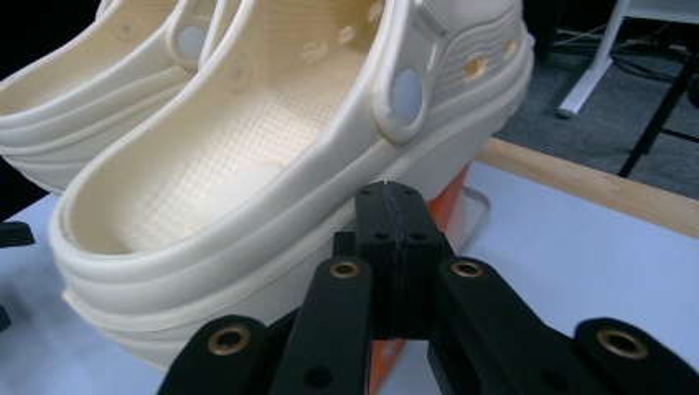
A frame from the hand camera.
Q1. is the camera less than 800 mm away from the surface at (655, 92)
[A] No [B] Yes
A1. [A] No

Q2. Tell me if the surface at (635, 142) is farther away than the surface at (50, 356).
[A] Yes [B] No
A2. [A] Yes

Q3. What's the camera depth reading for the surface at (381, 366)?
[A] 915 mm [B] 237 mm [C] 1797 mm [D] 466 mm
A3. [B] 237 mm

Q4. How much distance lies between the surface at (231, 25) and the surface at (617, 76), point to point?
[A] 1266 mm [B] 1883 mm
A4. [B] 1883 mm

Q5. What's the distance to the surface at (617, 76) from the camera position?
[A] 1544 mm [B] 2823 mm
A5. [A] 1544 mm

